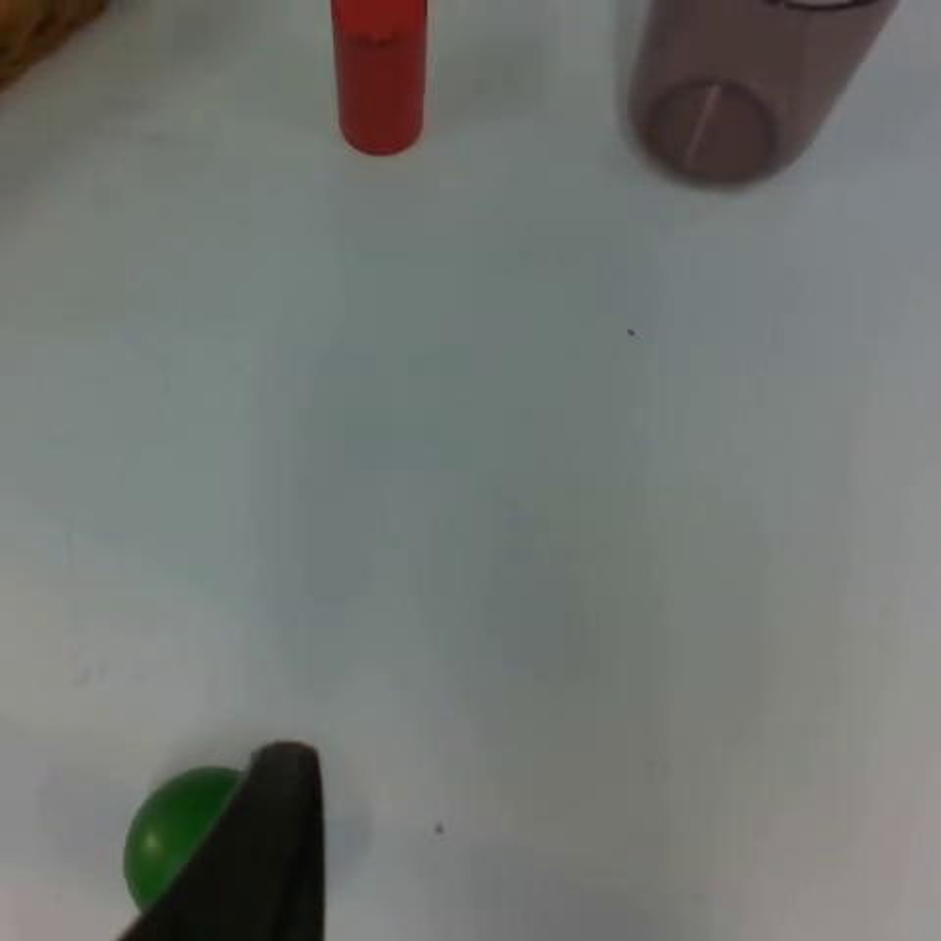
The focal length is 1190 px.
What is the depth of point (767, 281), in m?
0.40
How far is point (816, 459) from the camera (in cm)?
37.5
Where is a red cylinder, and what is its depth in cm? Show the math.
Position in the image: (381, 75)
Edge pixels: (338, 78), (426, 78)
Size in pixels = 426 - 338 = 88 px
Physical size ≈ 2.8 cm
Depth = focal length * physical size / size in pixels = 1190 * 2.8 / 88 = 37.9 cm
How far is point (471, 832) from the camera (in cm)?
33.9
